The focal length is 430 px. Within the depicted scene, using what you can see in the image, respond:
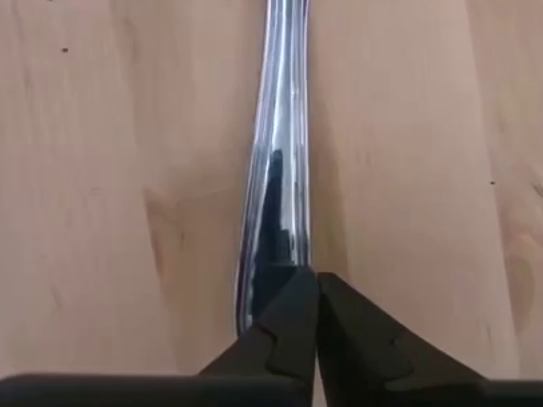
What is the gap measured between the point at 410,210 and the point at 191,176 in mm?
57

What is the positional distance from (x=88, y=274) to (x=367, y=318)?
0.242 feet

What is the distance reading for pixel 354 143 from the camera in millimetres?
111

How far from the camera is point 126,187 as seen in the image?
0.366ft

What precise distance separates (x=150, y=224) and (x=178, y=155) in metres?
0.02

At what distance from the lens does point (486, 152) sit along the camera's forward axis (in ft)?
0.37

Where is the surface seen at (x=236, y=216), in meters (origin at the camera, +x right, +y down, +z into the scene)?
(-0.009, 0.003, 0.111)

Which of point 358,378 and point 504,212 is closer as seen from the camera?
point 358,378

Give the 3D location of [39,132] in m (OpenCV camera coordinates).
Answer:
(-0.060, -0.018, 0.112)

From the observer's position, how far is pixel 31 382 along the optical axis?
34mm

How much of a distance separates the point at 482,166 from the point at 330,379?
0.224ft

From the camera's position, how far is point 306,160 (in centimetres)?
10.9

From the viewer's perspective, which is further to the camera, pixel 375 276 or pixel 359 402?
pixel 375 276

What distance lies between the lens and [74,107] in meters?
0.11

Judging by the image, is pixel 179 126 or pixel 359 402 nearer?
pixel 359 402

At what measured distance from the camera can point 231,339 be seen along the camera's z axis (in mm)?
111

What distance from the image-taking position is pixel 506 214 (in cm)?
11.2

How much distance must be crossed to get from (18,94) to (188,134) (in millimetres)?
46

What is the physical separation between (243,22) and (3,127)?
6.8cm

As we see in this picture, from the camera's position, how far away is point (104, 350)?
0.364 ft

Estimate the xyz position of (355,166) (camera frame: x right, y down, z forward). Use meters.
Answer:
(0.021, -0.009, 0.110)
